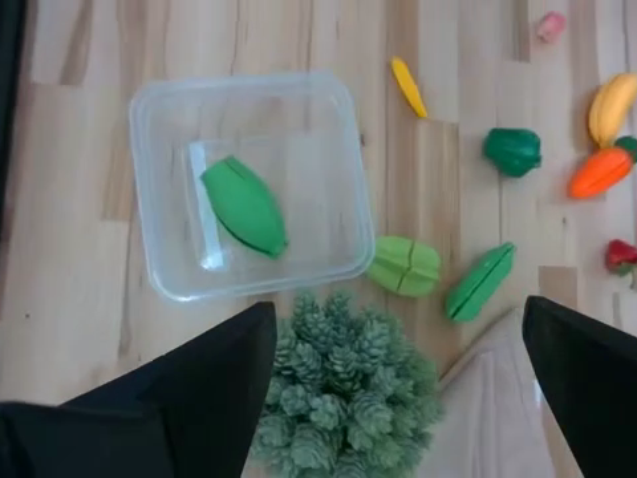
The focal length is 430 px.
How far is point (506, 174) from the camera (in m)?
0.453
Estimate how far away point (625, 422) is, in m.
0.071
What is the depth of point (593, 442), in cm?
8.0
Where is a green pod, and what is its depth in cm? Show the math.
Location: (243, 201)
Edge pixels: (208, 168), (285, 246)
Span in pixels = sqrt((285 - 208)^2 + (246 - 168)^2) = 110 px
Actual span ≈ 8.9 cm
Depth = focal length * actual span / span in pixels = 430 * 8.9 / 110 = 34.8 cm
